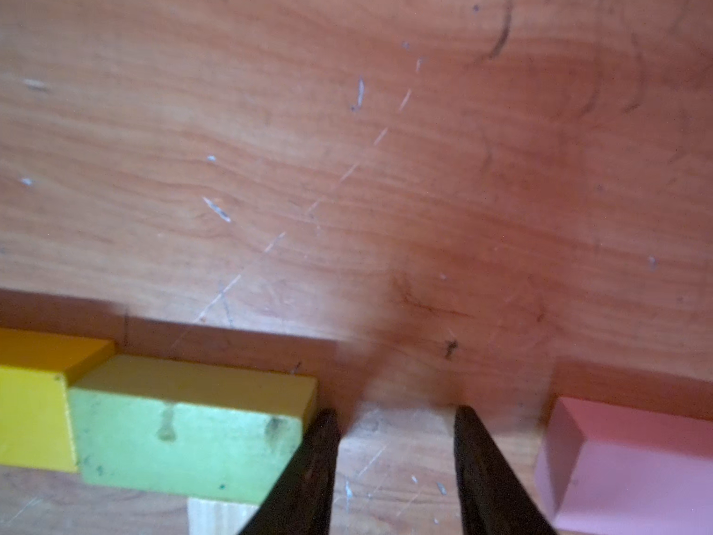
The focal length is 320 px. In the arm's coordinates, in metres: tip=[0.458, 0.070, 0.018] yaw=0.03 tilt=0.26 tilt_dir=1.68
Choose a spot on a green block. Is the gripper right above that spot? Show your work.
Green block: at (186, 439)
Spot straight below the gripper: (399, 423)
Gap right in the image ≈ -0.056 m
Gap up in the image ≈ 0.006 m, ignoring height (the point only appears below the landing spot because of the viewpoint)
Image right, in the arm's axes = (cos(yaw), sin(yaw)) = (cos(0.03), sin(0.03)) = (1.000, 0.030)
Image up, in the arm's axes = (-sin(yaw), cos(yaw)) = (-0.030, 1.000)
Move = gap right * image right + gap up * image up = -0.056 * (1.000, 0.030) + 0.006 * (-0.030, 1.000) = (-0.056, 0.004) m
Target = tip + move = (0.458, 0.070) + (-0.056, 0.004) = (0.402, 0.074) m
Distance to move = sqrt((-0.056)^2 + 0.004^2) = 0.056 m
Lined up (within 0.02 m)? 0.056 >= 0.02, so no
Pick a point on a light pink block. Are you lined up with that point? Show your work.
Light pink block: at (662, 479)
Spot straight below the gripper: (399, 423)
Gap right in the image ≈ 0.069 m
Gap up in the image ≈ -0.002 m
Image right, in the arm's axes = (cos(yaw), sin(yaw)) = (cos(0.03), sin(0.03)) = (1.000, 0.030)
Image up, in the arm's axes = (-sin(yaw), cos(yaw)) = (-0.030, 1.000)
Move = gap right * image right + gap up * image up = 0.069 * (1.000, 0.030) + (-0.002) * (-0.030, 1.000) = (0.069, 0.000) m
Target = tip + move = (0.458, 0.070) + (0.069, 0.000) = (0.527, 0.070) m
Distance to move = sqrt(0.069^2 + 0.000^2) = 0.069 m
Lined up (within 0.02 m)? 0.069 >= 0.02, so no
